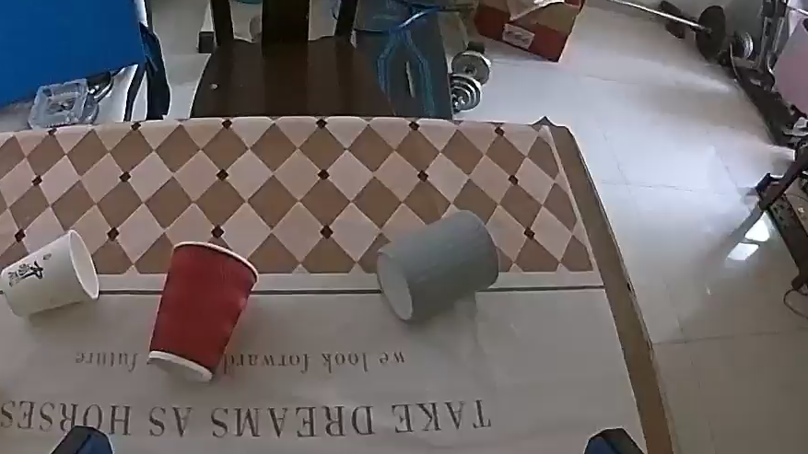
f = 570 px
Is this statement false or true: the grey cup @ [437, 265] is not to the left of the red cup @ [202, 308]?
true
With the camera looking straight north, which compass direction, west or east, leads from the red cup @ [202, 308] toward the grey cup @ [437, 265]?
east
